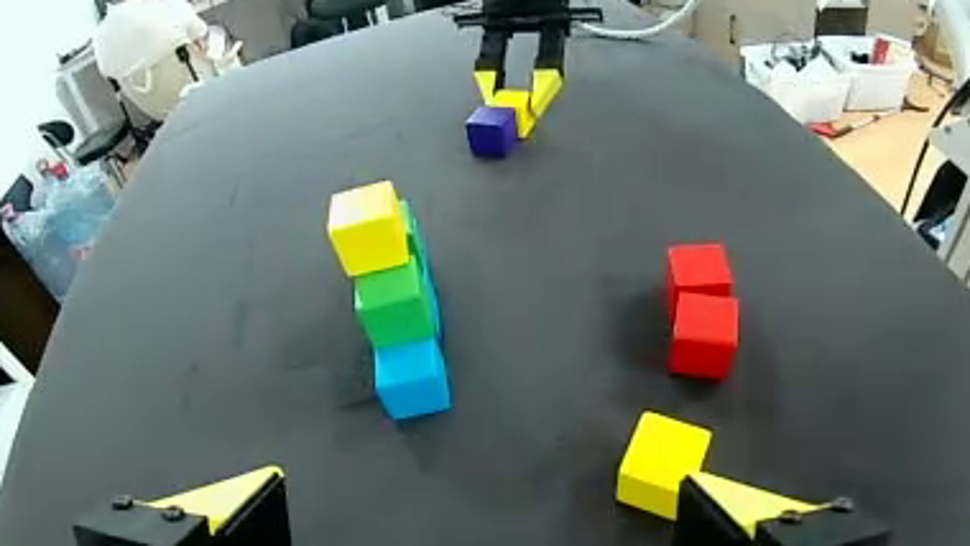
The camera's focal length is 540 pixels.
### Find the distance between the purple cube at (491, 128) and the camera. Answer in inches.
about 15.8 inches

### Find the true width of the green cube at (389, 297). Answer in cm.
about 3.4 centimeters

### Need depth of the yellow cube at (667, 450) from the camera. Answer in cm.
about 19.7 centimeters

